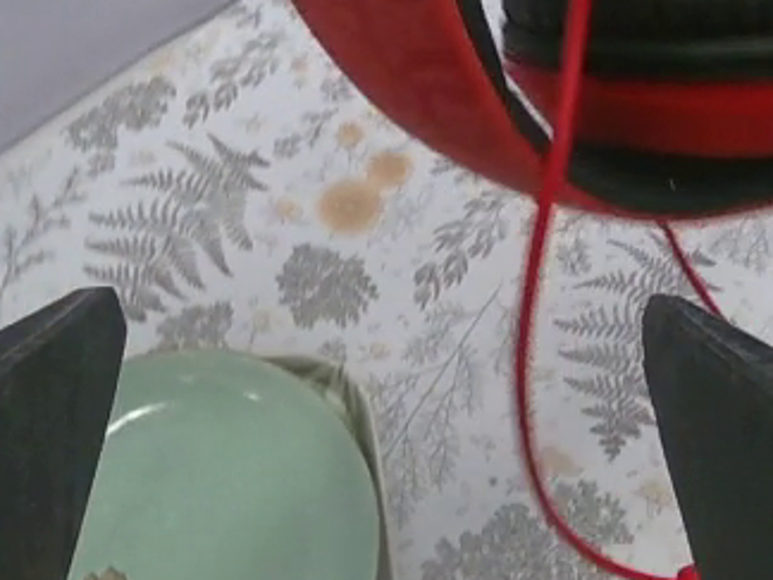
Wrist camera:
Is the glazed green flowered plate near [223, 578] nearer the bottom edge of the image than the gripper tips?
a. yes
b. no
a
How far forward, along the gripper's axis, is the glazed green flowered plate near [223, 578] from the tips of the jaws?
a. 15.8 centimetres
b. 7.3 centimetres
b
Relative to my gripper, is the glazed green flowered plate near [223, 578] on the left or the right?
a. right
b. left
b
